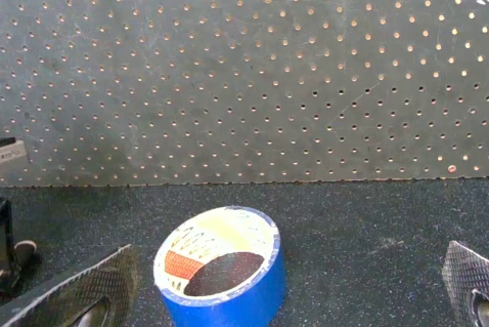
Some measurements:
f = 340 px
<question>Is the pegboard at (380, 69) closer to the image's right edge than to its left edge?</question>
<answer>Yes.</answer>
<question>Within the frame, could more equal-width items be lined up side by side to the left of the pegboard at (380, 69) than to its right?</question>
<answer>Yes.</answer>
